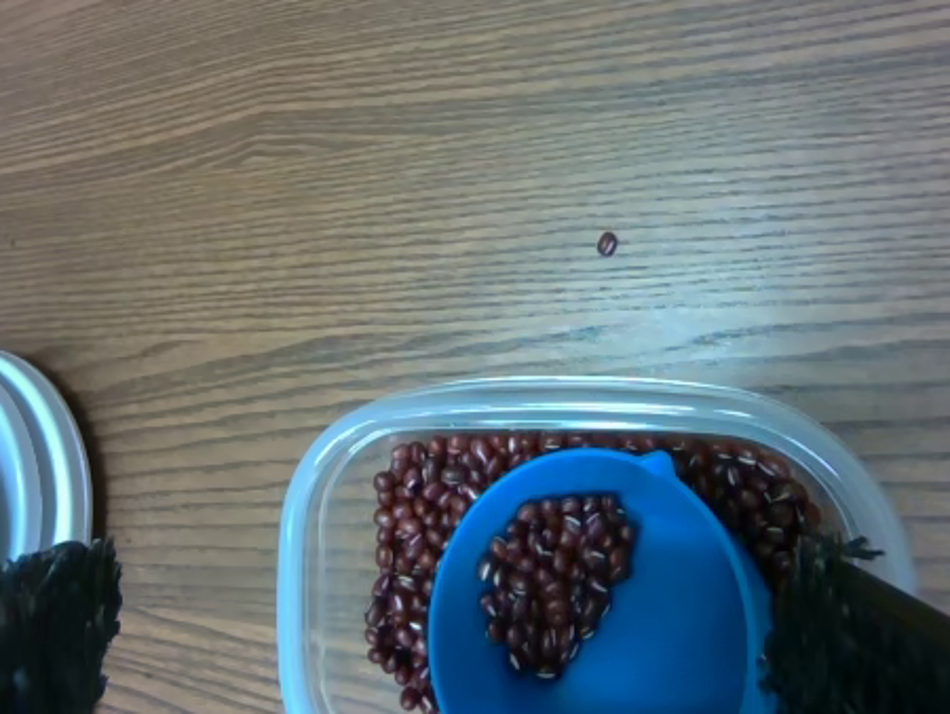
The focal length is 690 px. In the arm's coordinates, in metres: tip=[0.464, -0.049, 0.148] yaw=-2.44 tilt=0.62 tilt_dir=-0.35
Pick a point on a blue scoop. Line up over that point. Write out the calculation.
Blue scoop: pixel (668, 653)
Where the gripper would land: (581, 487)
Gap right in the image ≈ 0.024 m
Gap up in the image ≈ -0.046 m
Image right, in the arm's axes = (cos(yaw), sin(yaw)) = (cos(-2.44), sin(-2.44)) = (-0.764, -0.645)
Image up, in the arm's axes = (-sin(yaw), cos(yaw)) = (0.645, -0.764)
Move = gap right · image right + gap up · image up = 0.024 · (-0.764, -0.645) + (-0.046) · (0.645, -0.764) = (-0.048, 0.020) m
Target = tip + move = (0.464, -0.049) + (-0.048, 0.020) = (0.416, -0.029) m
Length of the move = √((-0.048)² + 0.020²) = 0.052 m
Lined up before the move (within 0.02 m)? 0.052 ≥ 0.02, so no
